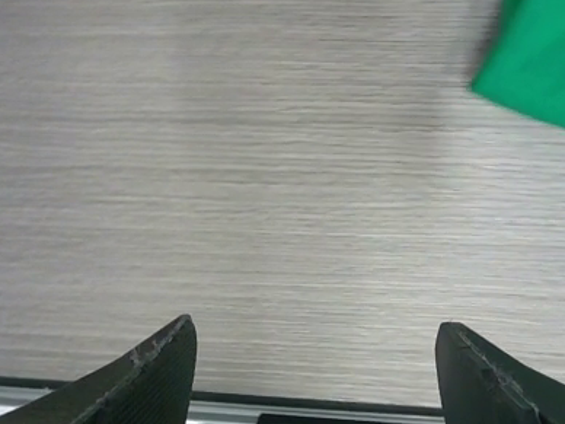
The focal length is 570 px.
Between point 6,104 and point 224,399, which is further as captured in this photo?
point 224,399

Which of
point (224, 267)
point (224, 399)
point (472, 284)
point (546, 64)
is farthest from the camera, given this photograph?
point (224, 399)

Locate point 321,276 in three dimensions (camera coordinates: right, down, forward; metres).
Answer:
(0.021, 0.035, 0.308)

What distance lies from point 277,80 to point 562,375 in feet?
0.72

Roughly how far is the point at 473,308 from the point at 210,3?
0.20 metres

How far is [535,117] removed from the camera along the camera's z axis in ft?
0.86

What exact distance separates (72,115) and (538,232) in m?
0.24

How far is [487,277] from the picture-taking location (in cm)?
29.2

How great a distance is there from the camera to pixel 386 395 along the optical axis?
321mm

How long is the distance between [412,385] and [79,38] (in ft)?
0.83

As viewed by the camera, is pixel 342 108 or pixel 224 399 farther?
pixel 224 399

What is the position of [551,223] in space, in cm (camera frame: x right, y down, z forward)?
(13.6, 0.6, 27.9)

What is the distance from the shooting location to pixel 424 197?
28.6 centimetres

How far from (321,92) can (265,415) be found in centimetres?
19.4

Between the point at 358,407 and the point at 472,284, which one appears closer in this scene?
the point at 472,284

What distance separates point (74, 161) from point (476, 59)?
0.21 metres

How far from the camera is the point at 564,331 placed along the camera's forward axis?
292 mm

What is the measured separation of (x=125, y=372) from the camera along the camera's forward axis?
10.6cm

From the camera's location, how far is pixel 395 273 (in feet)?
0.98

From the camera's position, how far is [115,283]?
1.085ft

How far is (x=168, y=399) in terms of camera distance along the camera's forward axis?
12.1 centimetres

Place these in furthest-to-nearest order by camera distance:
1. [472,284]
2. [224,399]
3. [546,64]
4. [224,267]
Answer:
1. [224,399]
2. [224,267]
3. [472,284]
4. [546,64]

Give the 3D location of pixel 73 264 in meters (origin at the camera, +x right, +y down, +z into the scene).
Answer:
(-0.117, 0.030, 0.332)
